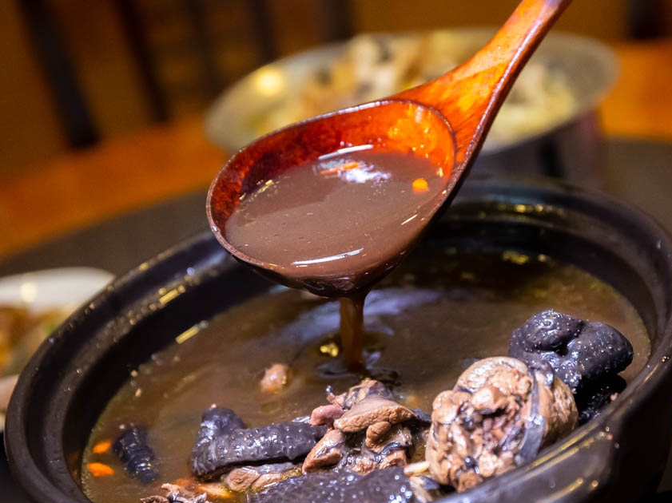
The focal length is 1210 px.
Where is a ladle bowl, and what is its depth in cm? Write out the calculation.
Position in the image: (320, 143)
Edge pixels: (212, 222), (435, 111)
Apparent size = √((435 − 212)² + (222 − 111)²) = 249 px
Physical size ≈ 8.8 cm
Depth = focal length × physical size ÷ apparent size = 1210 × 8.8 ÷ 249 = 42.8 cm
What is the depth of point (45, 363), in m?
0.397
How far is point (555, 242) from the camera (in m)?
0.438
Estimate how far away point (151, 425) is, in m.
0.406
